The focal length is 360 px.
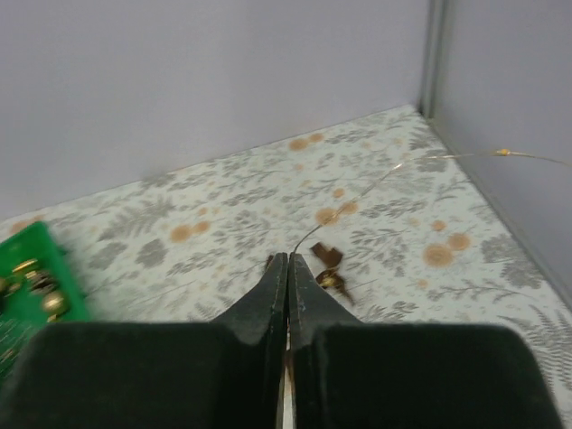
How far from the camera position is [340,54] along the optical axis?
0.634 meters

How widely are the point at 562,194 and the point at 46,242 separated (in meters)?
0.778

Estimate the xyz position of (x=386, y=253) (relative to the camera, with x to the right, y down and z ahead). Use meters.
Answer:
(0.150, 0.058, 0.527)

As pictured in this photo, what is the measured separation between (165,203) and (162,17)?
0.323 m

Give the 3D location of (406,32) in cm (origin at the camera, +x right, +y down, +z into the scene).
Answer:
(21.4, -32.5, 62.5)

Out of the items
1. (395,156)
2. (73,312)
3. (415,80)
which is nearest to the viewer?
(73,312)

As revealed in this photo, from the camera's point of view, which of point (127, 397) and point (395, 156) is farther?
point (395, 156)

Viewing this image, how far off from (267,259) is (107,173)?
1.351 ft

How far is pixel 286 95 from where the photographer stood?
675 millimetres

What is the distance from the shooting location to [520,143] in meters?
0.490

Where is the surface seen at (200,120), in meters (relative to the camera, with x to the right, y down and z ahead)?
(-0.164, -0.180, 0.681)

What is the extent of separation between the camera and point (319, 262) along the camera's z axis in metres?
0.540

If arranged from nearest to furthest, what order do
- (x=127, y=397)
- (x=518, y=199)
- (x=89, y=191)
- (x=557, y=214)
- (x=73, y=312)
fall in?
1. (x=127, y=397)
2. (x=557, y=214)
3. (x=518, y=199)
4. (x=73, y=312)
5. (x=89, y=191)

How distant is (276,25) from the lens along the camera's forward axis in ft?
1.892

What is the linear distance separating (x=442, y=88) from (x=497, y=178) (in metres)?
0.215

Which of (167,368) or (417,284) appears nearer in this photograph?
(167,368)

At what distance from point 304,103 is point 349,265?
345 mm

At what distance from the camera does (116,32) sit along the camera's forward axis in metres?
0.541

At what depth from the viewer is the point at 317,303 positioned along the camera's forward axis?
9.0 cm

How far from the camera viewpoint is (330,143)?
71.1 cm

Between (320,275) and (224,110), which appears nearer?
(320,275)

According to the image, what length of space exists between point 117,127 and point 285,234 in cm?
37.5

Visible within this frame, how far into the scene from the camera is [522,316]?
0.431 m
